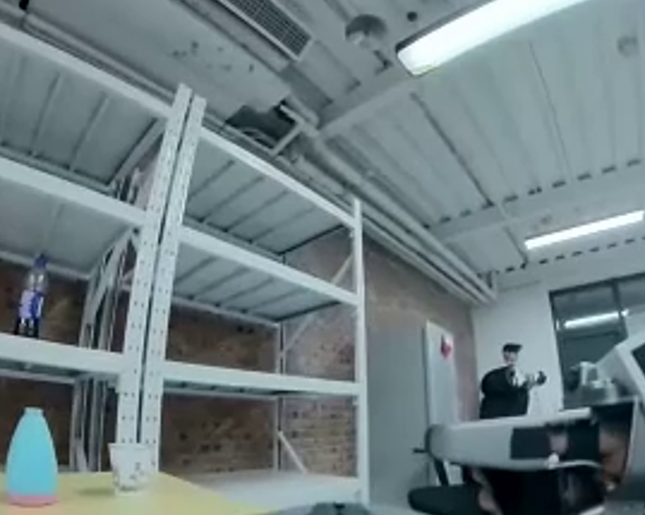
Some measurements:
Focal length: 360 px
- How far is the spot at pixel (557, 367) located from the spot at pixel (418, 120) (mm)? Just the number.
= 3659
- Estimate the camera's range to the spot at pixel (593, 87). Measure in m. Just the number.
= 2.055
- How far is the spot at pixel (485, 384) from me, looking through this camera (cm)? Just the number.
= 193.2
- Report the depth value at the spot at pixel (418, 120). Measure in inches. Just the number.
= 99.7
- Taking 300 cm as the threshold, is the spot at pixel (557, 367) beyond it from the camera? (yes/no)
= yes
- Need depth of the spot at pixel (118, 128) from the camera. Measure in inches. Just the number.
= 48.7
